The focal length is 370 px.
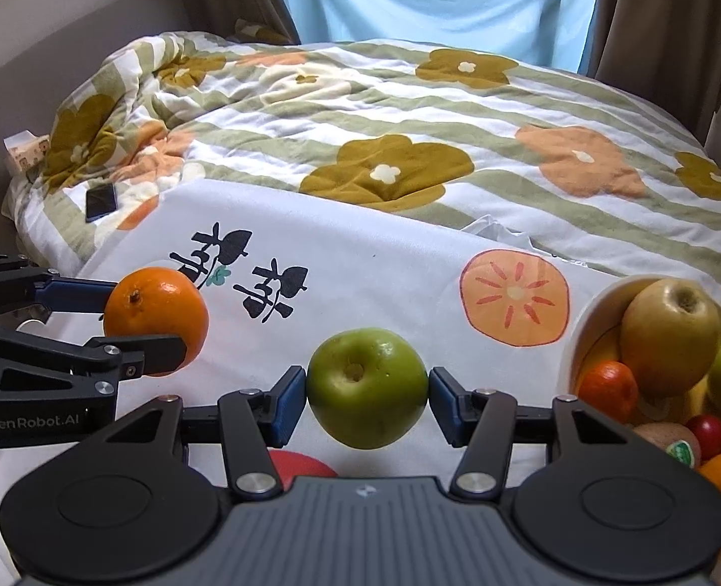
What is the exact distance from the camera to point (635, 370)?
17.6 cm

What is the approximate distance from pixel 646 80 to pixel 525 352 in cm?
132.2

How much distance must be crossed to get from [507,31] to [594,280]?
1.329 meters

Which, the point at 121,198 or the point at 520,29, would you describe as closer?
the point at 121,198

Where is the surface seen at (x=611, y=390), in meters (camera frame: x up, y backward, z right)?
(-0.052, -0.159, 0.131)

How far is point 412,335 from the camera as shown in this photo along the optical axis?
9.16 inches

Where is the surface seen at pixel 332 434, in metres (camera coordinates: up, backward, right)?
(-0.053, -0.134, -0.011)

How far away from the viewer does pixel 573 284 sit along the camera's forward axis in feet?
0.800

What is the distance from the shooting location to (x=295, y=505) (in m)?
0.053

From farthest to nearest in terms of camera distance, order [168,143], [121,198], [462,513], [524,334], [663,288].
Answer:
[168,143]
[121,198]
[524,334]
[663,288]
[462,513]

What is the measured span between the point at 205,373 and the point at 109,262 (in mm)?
166

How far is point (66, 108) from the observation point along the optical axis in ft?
2.174

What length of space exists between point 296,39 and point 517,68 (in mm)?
988

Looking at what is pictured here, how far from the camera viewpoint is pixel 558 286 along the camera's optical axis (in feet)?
0.802

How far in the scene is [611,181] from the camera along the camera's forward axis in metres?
0.584

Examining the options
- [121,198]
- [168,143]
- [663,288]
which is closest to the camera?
[663,288]

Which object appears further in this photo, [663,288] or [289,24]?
[289,24]

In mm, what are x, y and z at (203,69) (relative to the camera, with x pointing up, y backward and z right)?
(706, -955, -500)

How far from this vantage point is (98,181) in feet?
2.391

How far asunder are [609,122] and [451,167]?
0.507 metres

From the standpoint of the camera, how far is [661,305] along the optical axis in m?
0.163

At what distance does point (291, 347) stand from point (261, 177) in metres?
0.521

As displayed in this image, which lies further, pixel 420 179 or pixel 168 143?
pixel 168 143
